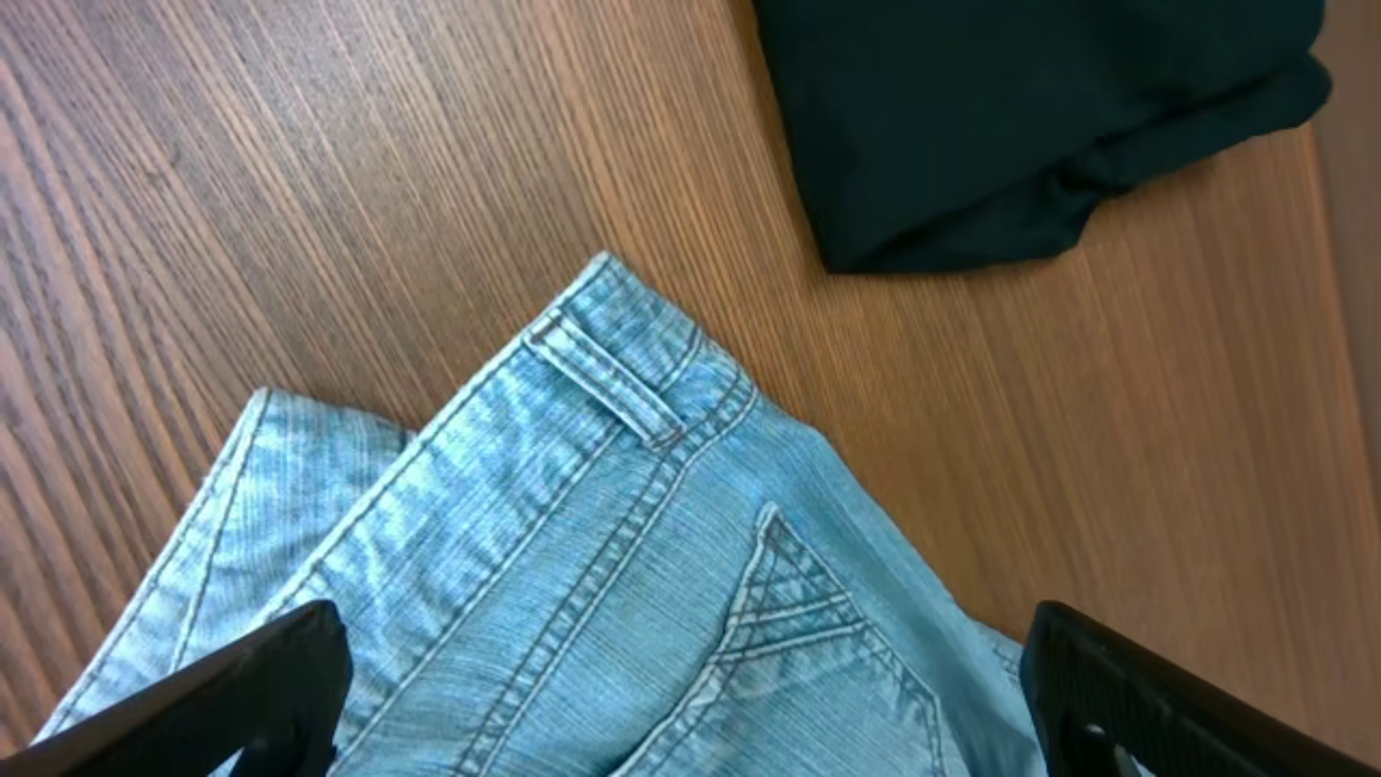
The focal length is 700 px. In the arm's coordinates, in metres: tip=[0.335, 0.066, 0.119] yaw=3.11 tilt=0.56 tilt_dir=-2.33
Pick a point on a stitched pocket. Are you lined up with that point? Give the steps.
Stitched pocket: pixel (803, 687)
Spot straight below the gripper: (543, 500)
Gap right in the picture ≈ 0.091 m
Gap up in the picture ≈ -0.074 m
Picture right, in the arm's axes = (cos(yaw), sin(yaw)) = (cos(3.11), sin(3.11)) = (-1.000, 0.032)
Picture up, in the arm's axes = (-sin(yaw), cos(yaw)) = (-0.032, -1.000)
Move = gap right * picture right + gap up * picture up = 0.091 * (-1.000, 0.032) + (-0.074) * (-0.032, -1.000) = (-0.089, 0.077) m
Target = tip + move = (0.335, 0.066) + (-0.089, 0.077) = (0.246, 0.143) m
Distance to move = sqrt((-0.089)^2 + 0.077^2) = 0.118 m
Lined up (within 0.02 m)? 0.118 >= 0.02, so no
